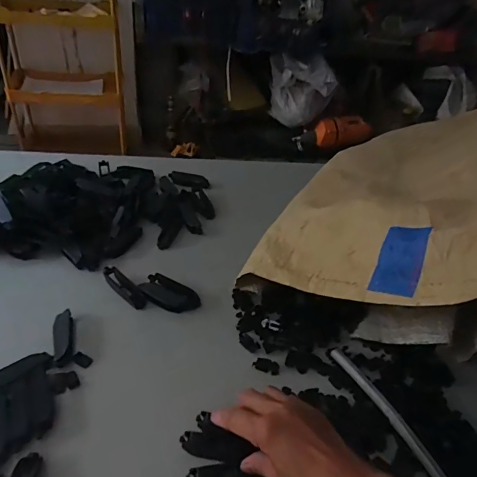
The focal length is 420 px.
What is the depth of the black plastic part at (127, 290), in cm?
55.1
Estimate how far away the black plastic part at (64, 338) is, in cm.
48.0
